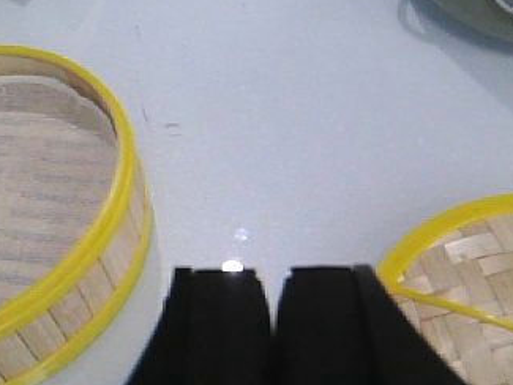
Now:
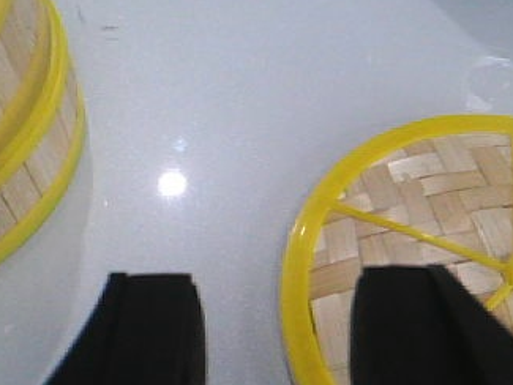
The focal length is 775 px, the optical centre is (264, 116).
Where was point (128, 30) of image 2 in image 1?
[189, 127]
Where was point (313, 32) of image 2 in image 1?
[364, 119]
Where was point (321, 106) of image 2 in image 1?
[376, 191]
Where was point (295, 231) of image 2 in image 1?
hidden
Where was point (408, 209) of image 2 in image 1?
[468, 289]
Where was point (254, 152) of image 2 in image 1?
[314, 238]
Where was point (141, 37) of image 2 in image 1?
[201, 132]
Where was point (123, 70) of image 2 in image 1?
[186, 164]
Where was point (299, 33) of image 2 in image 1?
[350, 121]
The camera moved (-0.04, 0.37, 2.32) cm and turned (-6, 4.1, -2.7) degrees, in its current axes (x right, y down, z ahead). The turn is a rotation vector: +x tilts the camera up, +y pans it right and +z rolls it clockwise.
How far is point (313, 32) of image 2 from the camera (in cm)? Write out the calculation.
Match in image 1: (364, 119)
Lens distortion: small
Without the rotation = (364, 119) rotated by (6, -4.1, 2.7) degrees = (310, 41)
Shift in y = 41 − 32 = 9 px, too small to triangulate
Estimated depth ≈ 50.7 cm
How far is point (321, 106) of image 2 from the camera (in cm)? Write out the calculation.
Match in image 1: (376, 191)
Lens distortion: small
Without the rotation = (376, 191) rotated by (6, -4.1, 2.7) degrees = (318, 113)
Shift in y = 113 − 106 = 7 px, too small to triangulate
Estimated depth ≈ 47.1 cm
